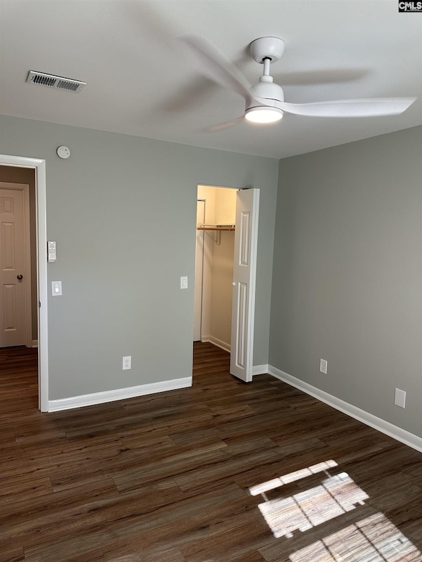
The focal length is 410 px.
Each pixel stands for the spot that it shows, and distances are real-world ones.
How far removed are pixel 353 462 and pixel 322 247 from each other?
6.41ft

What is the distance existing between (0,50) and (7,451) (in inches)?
102

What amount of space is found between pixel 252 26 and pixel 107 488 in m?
2.67

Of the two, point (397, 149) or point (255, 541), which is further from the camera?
point (397, 149)

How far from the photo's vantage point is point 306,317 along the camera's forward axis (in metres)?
4.20

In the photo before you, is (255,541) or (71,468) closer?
(255,541)

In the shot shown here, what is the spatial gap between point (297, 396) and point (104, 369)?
1932 mm

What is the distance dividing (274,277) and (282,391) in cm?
128

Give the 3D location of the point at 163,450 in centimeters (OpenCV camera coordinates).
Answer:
(-35, 127, 302)

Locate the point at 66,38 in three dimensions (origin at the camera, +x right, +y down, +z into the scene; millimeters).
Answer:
(-666, -1116, 1864)

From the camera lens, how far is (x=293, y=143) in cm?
374

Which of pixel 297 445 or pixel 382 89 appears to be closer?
pixel 382 89

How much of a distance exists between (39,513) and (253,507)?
1.24m

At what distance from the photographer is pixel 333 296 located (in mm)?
3879

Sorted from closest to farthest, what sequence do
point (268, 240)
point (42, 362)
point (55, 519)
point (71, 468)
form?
point (55, 519), point (71, 468), point (42, 362), point (268, 240)

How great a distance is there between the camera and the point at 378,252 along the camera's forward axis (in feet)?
11.2

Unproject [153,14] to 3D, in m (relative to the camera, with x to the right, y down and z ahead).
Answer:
(-0.23, -1.07, 1.63)

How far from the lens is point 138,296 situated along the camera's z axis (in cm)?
391

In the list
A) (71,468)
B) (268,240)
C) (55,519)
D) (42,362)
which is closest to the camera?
(55,519)

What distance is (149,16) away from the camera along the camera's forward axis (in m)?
1.65

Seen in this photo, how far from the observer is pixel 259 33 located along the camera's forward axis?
1.75 metres

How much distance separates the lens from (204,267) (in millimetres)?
5996

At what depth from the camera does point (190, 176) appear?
4043 millimetres
